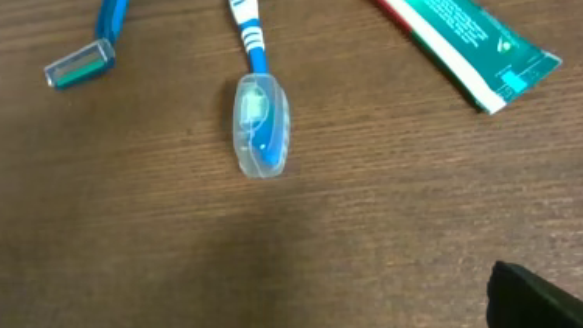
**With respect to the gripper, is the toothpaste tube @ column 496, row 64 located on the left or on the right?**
Hmm, right.

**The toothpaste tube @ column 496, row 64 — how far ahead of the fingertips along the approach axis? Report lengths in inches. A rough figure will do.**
About 4 inches, forward only.

